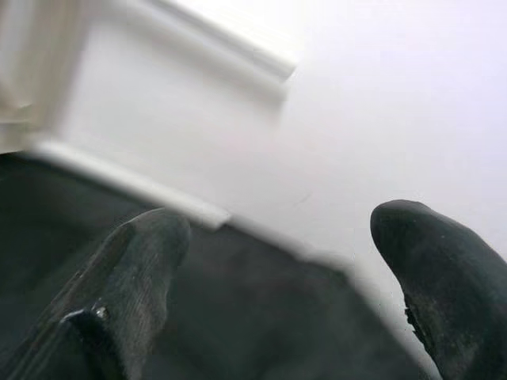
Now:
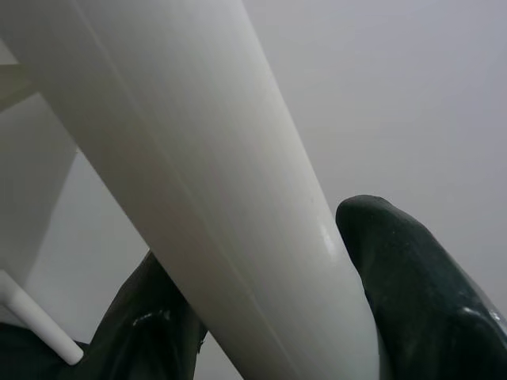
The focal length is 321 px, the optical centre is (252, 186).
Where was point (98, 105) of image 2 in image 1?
out of view
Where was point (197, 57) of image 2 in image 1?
out of view
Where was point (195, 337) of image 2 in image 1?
on the gripper
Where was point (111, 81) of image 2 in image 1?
out of view
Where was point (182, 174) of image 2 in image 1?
out of view
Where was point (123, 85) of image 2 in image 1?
out of view
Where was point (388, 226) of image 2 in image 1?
on the gripper
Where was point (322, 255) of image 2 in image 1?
out of view
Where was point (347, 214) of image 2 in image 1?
on the gripper
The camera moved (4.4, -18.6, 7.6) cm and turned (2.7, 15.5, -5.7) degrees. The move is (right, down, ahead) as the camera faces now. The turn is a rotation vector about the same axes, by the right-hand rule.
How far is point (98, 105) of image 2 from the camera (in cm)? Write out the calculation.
Same point in image 1: out of view, so can't triangulate
Depth ≈ 5.8 cm
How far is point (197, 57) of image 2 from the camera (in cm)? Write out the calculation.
Same point in image 1: out of view, so can't triangulate
Depth ≈ 5.4 cm
